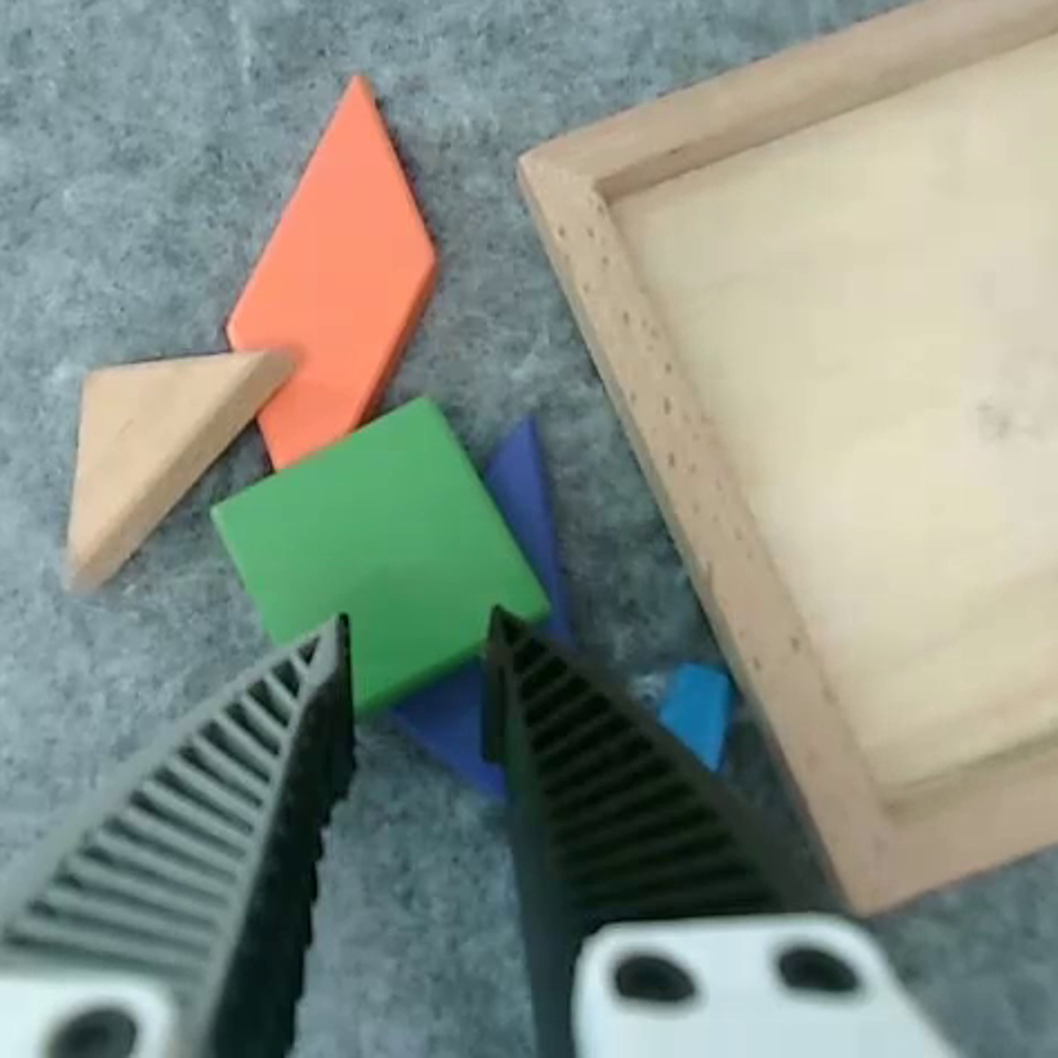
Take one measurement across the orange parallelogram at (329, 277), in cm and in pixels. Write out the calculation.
True size ≈ 2.7 cm
Endpoints: (267, 246), (418, 323)
Size in the image = √((418 − 267)² + (323 − 246)²) = 169 px
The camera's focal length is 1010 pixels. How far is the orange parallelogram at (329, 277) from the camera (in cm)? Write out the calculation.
Depth = focal length × true size / size in the image = 1010 × 2.7 / 169 = 16.1 cm
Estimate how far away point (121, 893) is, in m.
0.084
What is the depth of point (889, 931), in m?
0.139
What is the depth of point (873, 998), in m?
0.074
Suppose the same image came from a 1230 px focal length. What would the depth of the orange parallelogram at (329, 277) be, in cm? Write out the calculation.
Depth = focal length × true size / size in the image = 1230 × 2.7 / 169 = 19.7 cm
